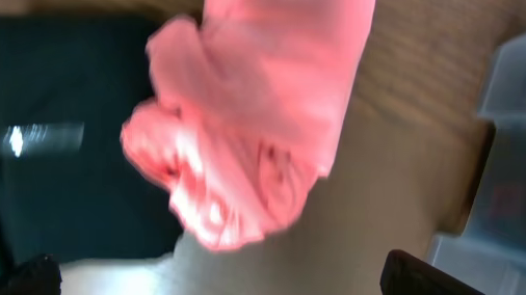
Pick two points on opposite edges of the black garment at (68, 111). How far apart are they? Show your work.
Physical span ≈ 15.8 cm
Edge pixels: (57, 18), (86, 258)
Span in pixels = √((86 - 57)² + (258 - 18)²) = 242 px
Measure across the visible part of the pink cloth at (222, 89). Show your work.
Physical span ≈ 13.5 cm
Edge pixels: (150, 70), (342, 122)
Span in pixels = √((342 - 150)² + (122 - 70)²) = 199 px
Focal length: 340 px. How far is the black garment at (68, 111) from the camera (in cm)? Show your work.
Distance = focal length · physical span / span in pixels = 340 · 15.8 / 242 = 22.2 cm
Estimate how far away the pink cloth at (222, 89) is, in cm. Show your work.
Distance = focal length · physical span / span in pixels = 340 · 13.5 / 199 = 23.1 cm
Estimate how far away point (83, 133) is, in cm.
21.8
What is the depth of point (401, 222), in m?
0.279
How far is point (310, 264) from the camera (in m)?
0.275
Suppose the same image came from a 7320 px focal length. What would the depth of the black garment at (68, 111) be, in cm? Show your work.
Distance = focal length · physical span / span in pixels = 7320 · 15.8 / 242 = 477.9 cm
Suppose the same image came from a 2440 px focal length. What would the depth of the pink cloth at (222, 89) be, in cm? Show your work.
Distance = focal length · physical span / span in pixels = 2440 · 13.5 / 199 = 165.5 cm
